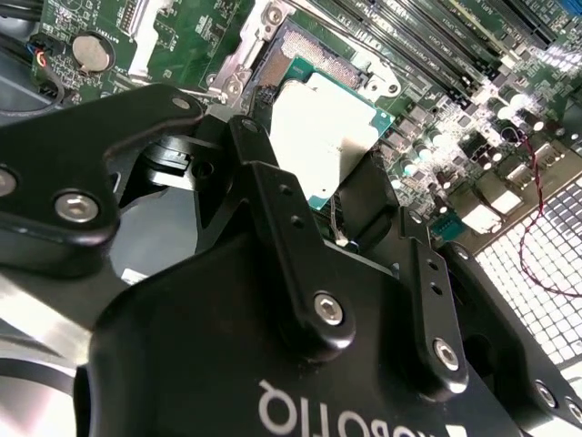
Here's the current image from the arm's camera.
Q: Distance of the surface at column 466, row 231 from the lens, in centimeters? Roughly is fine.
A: Close to 27cm.
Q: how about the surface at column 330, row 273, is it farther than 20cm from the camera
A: no
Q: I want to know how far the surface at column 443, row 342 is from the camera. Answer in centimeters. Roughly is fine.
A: Roughly 8cm.
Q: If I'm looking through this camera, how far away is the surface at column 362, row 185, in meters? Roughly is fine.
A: The camera is 0.15m from the surface at column 362, row 185.
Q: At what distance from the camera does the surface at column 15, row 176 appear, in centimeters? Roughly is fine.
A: Roughly 6cm.
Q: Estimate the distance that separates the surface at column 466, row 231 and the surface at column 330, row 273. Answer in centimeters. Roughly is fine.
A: ~23cm
